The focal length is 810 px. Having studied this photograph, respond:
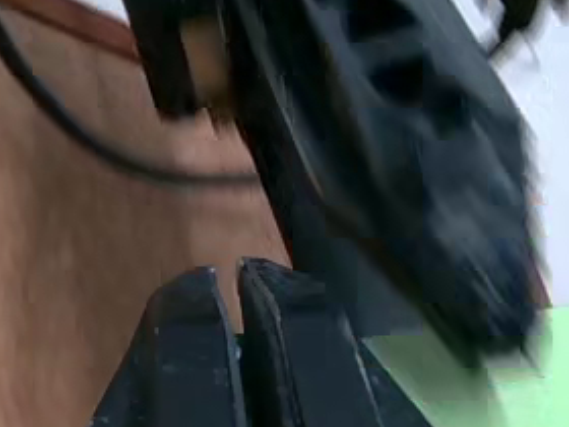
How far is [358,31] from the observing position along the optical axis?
4.26 inches

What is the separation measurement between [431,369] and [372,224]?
0.024 metres

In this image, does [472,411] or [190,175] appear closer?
[472,411]

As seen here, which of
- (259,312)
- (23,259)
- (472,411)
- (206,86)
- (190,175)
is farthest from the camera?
(190,175)

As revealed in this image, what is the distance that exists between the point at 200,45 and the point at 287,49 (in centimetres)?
2.7

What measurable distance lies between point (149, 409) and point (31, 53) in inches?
8.06

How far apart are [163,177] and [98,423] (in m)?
0.187

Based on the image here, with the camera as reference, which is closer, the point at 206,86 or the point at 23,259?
the point at 206,86

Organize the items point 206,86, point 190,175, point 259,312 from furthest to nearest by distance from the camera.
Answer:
point 190,175, point 206,86, point 259,312

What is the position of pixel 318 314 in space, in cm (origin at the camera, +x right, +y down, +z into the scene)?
(0.3, 1.0, 8.0)

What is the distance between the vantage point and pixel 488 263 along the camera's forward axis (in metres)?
0.100

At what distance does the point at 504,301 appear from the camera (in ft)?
0.338

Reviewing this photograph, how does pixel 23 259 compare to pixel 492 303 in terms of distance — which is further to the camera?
pixel 23 259

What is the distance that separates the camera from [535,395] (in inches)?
4.64

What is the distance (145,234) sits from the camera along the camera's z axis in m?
0.236

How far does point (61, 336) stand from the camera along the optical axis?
197 millimetres

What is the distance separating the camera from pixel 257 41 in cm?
11.8

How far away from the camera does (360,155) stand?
102 millimetres

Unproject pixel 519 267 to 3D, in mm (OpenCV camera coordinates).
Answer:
(27, 6, 101)

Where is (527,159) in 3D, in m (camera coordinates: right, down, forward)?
(0.029, -0.007, 0.104)

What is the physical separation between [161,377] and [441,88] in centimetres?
5.3

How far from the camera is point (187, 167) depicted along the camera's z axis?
26.6 cm

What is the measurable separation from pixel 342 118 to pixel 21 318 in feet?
0.395
